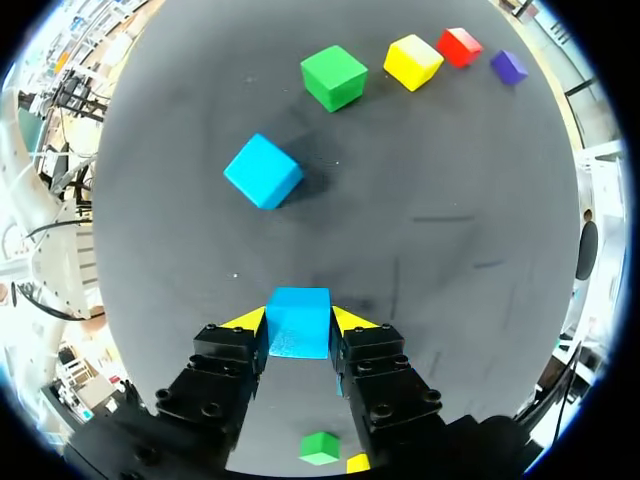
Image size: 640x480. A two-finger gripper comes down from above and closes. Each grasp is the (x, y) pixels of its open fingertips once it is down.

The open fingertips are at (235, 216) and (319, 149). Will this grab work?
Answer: Yes

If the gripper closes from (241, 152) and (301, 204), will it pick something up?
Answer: Yes

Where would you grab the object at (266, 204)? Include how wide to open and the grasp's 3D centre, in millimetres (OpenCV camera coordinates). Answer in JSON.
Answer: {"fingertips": [[243, 228], [310, 134]], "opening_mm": 72, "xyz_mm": [-19, -32, 126]}

